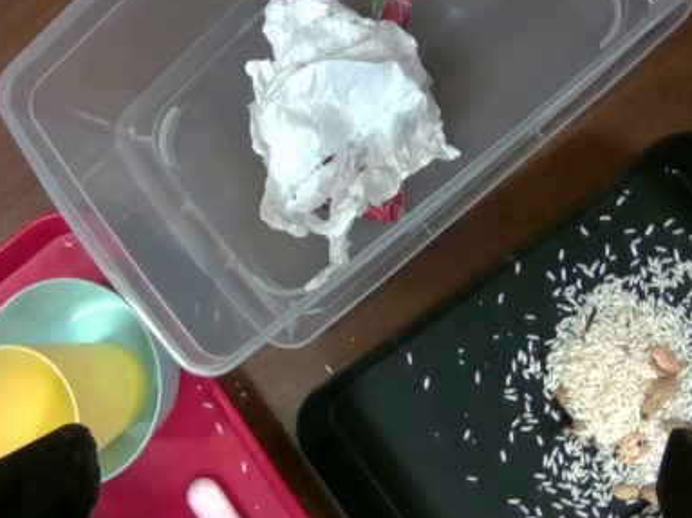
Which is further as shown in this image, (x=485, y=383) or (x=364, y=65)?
(x=485, y=383)

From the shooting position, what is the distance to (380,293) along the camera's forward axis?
356 mm

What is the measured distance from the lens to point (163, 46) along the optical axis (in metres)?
0.35

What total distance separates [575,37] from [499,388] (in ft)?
0.69

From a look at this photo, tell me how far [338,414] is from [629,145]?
0.23m

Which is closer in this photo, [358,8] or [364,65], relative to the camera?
[364,65]

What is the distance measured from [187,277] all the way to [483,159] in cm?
18.1

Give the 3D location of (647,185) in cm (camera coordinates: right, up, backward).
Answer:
(17.2, 4.2, -32.2)

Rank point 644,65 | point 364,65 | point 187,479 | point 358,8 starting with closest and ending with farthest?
point 364,65, point 644,65, point 358,8, point 187,479

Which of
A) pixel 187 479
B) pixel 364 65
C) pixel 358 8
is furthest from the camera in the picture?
pixel 187 479

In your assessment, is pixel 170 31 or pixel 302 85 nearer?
pixel 302 85

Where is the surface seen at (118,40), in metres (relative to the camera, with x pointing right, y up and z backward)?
(-0.120, 0.116, -0.313)

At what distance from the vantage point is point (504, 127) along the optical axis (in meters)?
0.34

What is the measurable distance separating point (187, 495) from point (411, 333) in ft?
0.58

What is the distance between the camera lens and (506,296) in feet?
1.11

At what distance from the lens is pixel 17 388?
330mm

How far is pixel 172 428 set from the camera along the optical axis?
1.250 ft

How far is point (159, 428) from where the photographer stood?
38.3 centimetres

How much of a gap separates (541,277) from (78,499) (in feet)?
0.94

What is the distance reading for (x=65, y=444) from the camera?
0.293 ft

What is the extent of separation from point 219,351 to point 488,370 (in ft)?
0.51

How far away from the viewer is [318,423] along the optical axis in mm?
350

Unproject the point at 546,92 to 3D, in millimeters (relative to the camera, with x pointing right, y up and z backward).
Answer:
(117, 97, -331)
